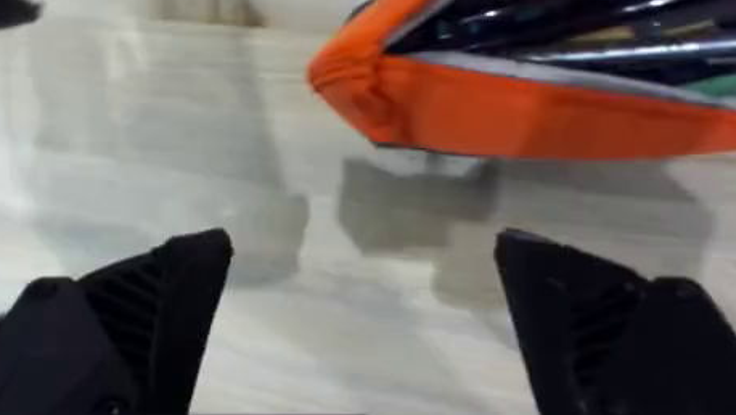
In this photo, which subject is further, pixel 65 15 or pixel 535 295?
pixel 65 15

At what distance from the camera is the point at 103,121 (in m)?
0.38

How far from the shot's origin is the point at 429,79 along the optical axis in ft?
0.74

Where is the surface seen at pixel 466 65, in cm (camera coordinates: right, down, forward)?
(3.7, -5.3, 21.8)

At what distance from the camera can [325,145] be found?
0.34 m

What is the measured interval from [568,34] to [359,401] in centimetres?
24.5

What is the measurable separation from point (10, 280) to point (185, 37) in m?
0.24

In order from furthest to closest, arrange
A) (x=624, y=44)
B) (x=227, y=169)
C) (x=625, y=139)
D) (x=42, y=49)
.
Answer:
(x=42, y=49), (x=227, y=169), (x=624, y=44), (x=625, y=139)

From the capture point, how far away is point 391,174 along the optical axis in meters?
0.33

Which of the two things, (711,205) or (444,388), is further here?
(444,388)

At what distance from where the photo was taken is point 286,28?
334mm

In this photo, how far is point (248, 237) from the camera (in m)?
0.37

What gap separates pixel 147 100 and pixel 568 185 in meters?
0.26

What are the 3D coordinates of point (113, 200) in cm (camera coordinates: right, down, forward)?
(-17.2, -0.5, 39.5)

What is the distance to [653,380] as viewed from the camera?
114 millimetres

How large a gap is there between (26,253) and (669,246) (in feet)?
1.39

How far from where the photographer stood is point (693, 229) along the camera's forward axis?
293mm

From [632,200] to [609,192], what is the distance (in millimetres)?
11

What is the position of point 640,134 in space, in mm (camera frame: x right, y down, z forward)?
(100, -27, 219)

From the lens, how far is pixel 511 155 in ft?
0.83

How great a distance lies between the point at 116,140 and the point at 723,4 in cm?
34.4

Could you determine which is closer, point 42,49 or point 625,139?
point 625,139

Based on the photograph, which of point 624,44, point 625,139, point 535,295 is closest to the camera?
point 535,295
